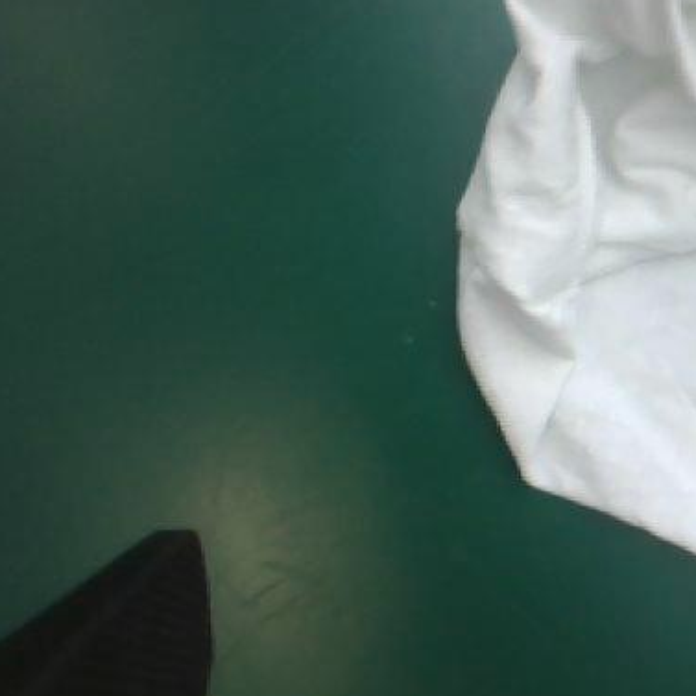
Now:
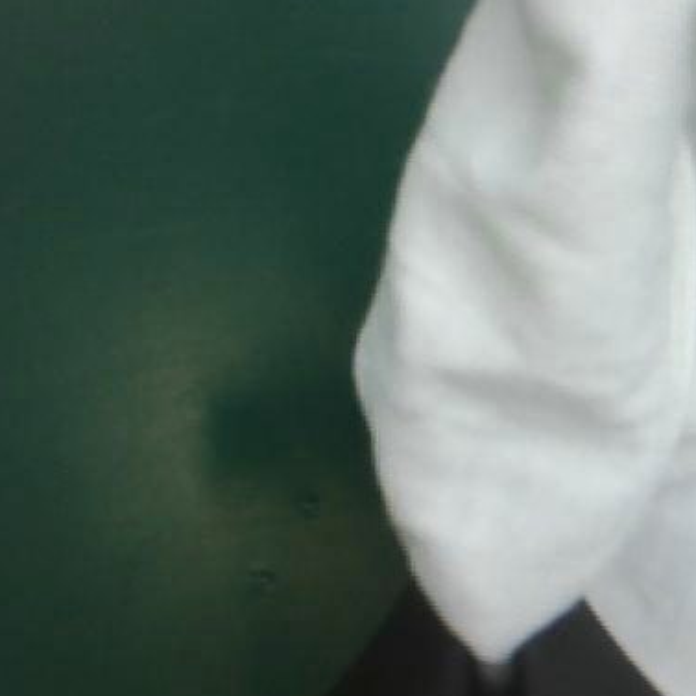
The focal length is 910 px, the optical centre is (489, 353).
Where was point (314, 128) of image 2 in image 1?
[445, 127]
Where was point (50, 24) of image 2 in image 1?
[334, 86]
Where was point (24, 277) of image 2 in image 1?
[311, 195]
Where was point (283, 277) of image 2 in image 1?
[427, 193]
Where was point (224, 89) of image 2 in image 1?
[407, 112]
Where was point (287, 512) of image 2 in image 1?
[424, 304]
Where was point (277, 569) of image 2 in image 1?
[418, 333]
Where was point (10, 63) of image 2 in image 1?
[315, 102]
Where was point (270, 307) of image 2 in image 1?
[421, 207]
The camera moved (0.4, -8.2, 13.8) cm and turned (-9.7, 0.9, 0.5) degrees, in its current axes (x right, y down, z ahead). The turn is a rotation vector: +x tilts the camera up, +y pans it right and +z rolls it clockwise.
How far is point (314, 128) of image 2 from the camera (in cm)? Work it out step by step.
In image 1: (445, 127)
Lens distortion: small
Corrected for the turn = (445, 127) rotated by (9.7, -0.9, -0.5) degrees = (425, -45)
Disparity in y = -45 - 128 = -173 px
Pixels from centre = -45 - 353 = -398 px
Depth = (focal length · move down - pixels from centre · move ahead) / disparity = (910 · (-8.2) - (-398) · 13.8) / (-173) = (-7462 - (-5492.4)) / (-173) = -1969.6 / (-173) = 11.4 cm
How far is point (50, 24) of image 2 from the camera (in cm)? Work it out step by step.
In image 1: (334, 86)
Lens distortion: small
Corrected for the turn = (334, 86) rotated by (9.7, -0.9, -0.5) degrees = (305, -91)
Disparity in x = 305 - 50 = 255 px
Pixels from centre = 305 - 489 = -184 px
Depth = (focal length · move right - pixels from centre · move ahead) / disparity = (910 · 0.4 - (-184) · 13.8) / 255 = (364 - (-2539.2)) / 255 = 2903.2 / 255 = 11.4 cm
